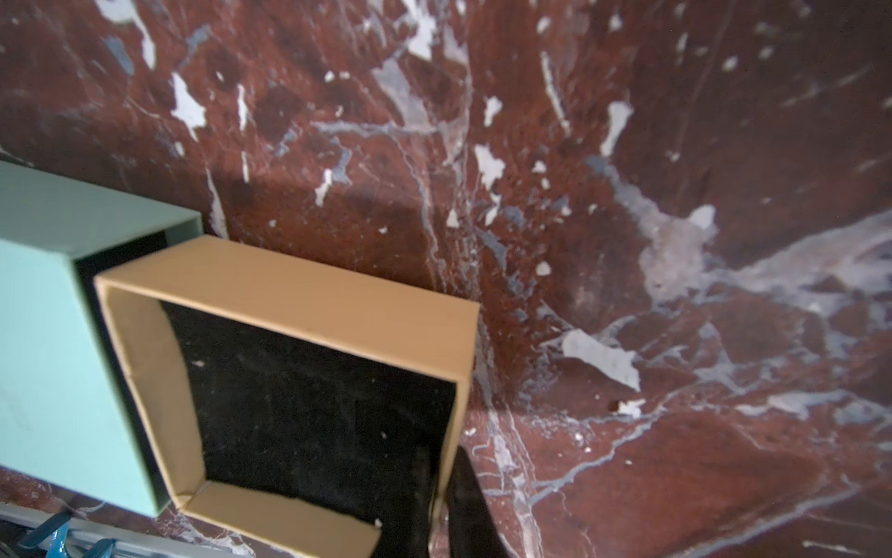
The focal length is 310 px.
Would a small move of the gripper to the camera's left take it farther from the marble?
Yes
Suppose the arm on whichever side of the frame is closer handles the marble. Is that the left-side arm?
No
